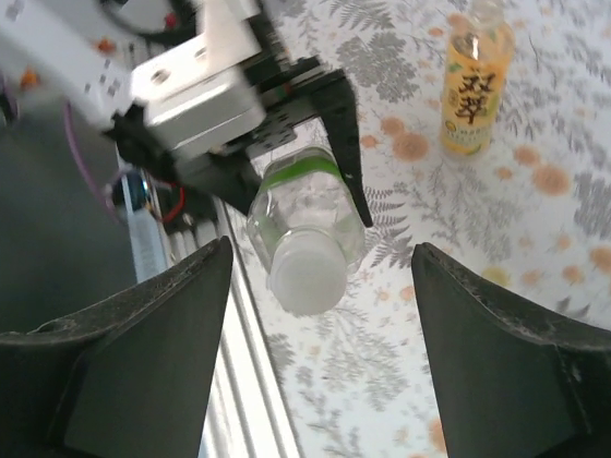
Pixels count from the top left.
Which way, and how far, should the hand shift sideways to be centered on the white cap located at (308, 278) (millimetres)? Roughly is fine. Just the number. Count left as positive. 6
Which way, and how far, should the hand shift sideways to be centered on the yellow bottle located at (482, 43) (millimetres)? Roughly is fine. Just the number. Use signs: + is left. -144
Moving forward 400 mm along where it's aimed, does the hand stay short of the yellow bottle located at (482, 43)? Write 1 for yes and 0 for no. 0
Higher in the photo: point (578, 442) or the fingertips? the fingertips
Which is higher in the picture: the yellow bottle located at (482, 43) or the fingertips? the yellow bottle located at (482, 43)
